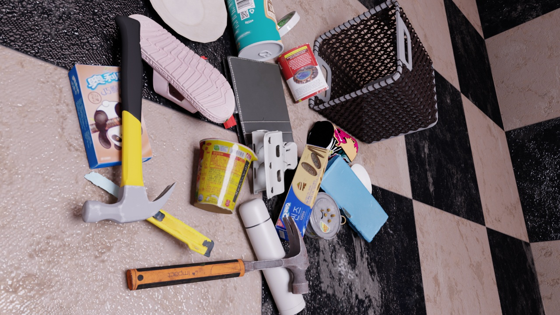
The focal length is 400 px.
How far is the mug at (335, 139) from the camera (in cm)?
98.7
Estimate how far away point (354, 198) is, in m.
0.947
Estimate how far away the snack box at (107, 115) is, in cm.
60.7
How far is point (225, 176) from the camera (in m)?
0.646
